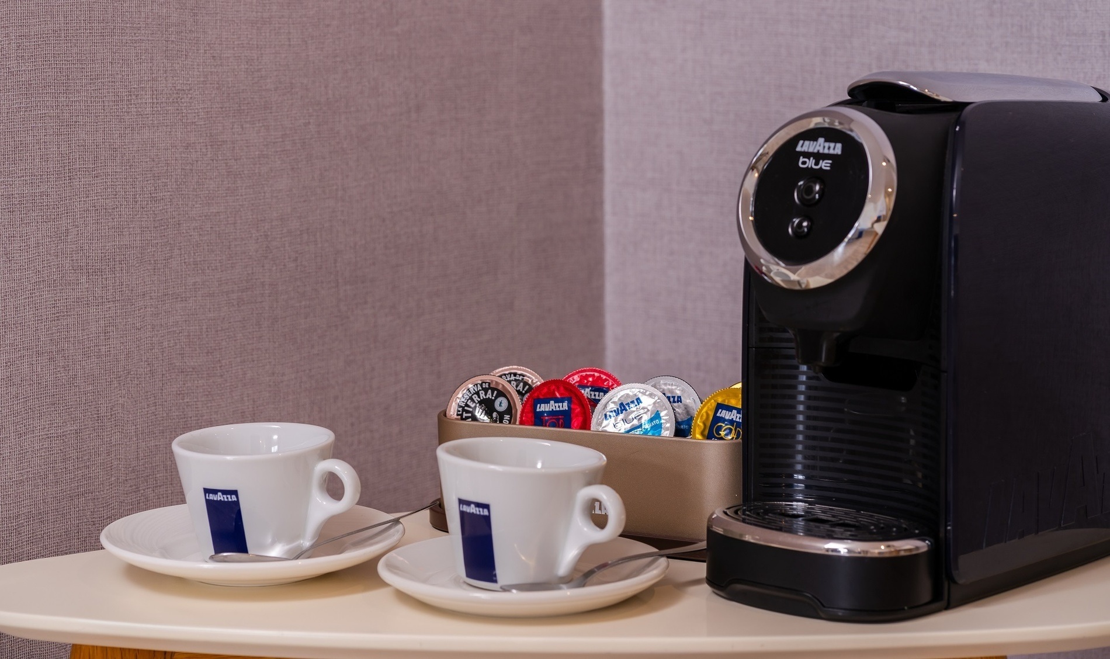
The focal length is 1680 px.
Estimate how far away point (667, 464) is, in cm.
89.1
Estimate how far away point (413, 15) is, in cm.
115.6
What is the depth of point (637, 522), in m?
0.900
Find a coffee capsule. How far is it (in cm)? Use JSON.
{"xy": [635, 412], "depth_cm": 92.6}
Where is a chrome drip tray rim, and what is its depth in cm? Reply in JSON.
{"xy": [821, 530], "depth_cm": 80.0}
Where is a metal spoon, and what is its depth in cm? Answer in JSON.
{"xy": [302, 552], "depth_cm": 84.2}
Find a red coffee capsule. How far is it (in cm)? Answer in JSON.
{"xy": [556, 406], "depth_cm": 93.7}
